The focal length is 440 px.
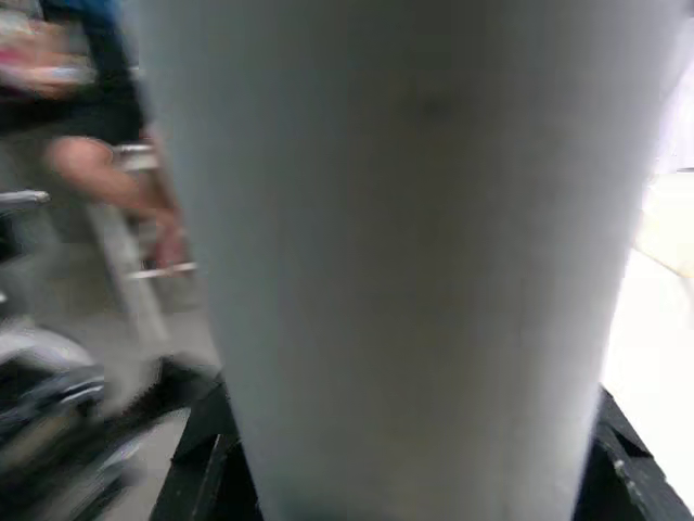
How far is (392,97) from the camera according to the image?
4.1cm

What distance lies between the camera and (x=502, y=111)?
41mm

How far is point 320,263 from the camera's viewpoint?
4.7 cm

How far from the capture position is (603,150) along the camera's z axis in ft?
0.15

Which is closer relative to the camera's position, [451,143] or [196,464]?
[451,143]

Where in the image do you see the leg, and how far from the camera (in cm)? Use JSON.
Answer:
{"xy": [412, 262], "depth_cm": 4.6}

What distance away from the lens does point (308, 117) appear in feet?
0.14

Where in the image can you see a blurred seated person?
[97, 163]

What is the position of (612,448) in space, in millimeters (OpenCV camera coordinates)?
(37, 27, 63)

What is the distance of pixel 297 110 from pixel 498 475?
5.4cm

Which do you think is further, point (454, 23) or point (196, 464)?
point (196, 464)

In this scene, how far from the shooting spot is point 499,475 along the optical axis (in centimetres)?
6.0

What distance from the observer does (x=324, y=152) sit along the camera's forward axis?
4.3 cm

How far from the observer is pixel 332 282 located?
47 mm

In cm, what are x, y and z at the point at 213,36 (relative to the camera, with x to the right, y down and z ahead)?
(-1.3, -2.1, 4.1)

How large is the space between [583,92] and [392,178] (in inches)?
0.83

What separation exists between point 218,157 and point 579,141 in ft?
0.12
